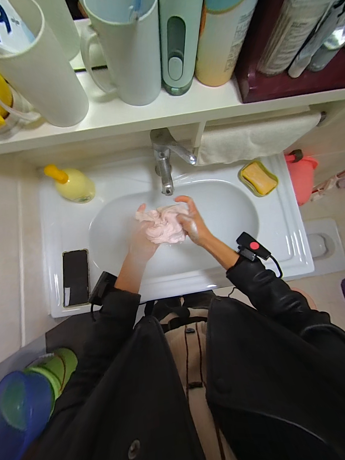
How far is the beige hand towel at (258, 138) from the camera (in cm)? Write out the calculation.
Edges: (199, 146), (316, 126)
True size: about 27.9 cm
Apparent size = sqrt((316 - 199)^2 + (146 - 126)^2) = 119 px
Focal length: about 170 px
Depth = focal length * true size / apparent size = 170 * 27.9 / 119 = 39.9 cm
